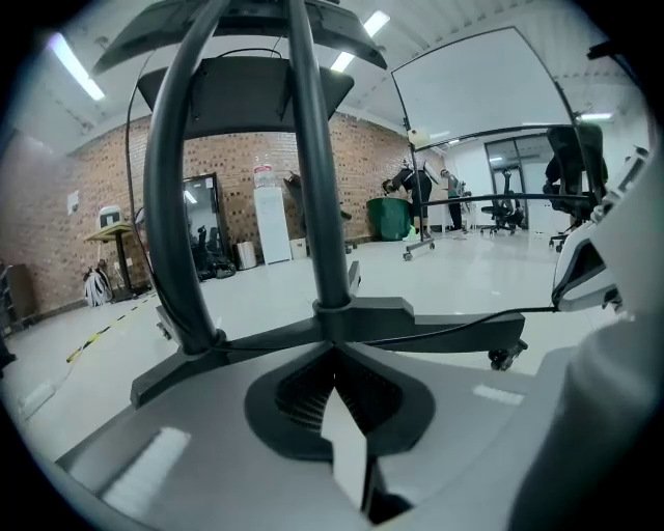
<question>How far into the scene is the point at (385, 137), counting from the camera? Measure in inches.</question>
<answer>In this image, the depth of the point at (385, 137) is roughly 103.8 inches.</answer>
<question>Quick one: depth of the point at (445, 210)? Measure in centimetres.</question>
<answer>The point at (445, 210) appears at a camera distance of 310.8 centimetres.</answer>
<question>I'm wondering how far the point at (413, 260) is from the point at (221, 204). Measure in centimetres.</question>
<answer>The estimated distance from the point at (413, 260) to the point at (221, 204) is 197.9 centimetres.</answer>
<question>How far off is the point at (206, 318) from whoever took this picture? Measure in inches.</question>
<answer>Measured from the camera, the point at (206, 318) is 6.2 inches away.</answer>
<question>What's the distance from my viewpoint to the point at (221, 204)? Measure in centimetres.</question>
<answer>Relative to the camera, the point at (221, 204) sits at a depth of 149.9 centimetres.</answer>
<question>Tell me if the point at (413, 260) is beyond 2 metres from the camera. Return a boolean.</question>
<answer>False</answer>
